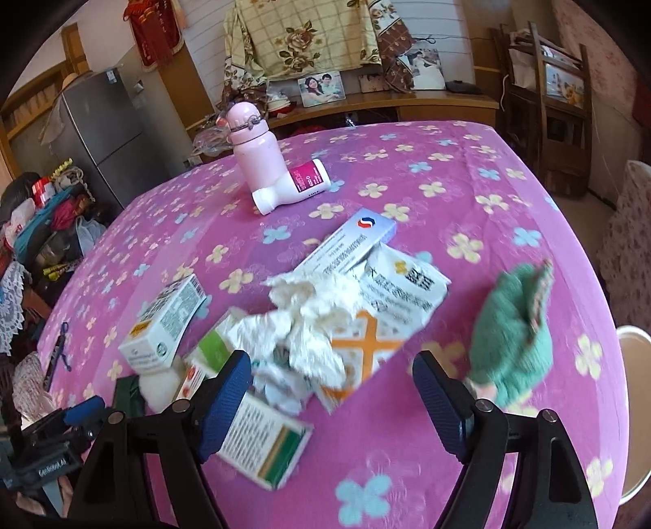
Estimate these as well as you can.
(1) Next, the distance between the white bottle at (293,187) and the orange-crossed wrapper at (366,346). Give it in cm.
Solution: 25.5 cm
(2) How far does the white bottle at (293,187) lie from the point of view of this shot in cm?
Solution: 32.6 cm
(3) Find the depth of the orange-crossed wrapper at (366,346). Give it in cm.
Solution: 15.7 cm
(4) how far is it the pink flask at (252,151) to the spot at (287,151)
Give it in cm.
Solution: 27.7 cm
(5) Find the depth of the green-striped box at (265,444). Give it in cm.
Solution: 12.9 cm
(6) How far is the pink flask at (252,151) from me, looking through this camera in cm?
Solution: 30.8 cm
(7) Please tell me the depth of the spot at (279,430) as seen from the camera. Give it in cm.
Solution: 13.3 cm
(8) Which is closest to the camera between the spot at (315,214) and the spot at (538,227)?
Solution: the spot at (538,227)
